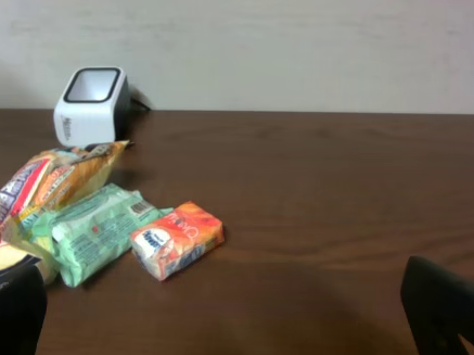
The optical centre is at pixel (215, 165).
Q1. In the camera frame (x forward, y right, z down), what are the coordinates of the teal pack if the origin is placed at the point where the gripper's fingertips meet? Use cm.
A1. 21.2, -10.9, 2.0

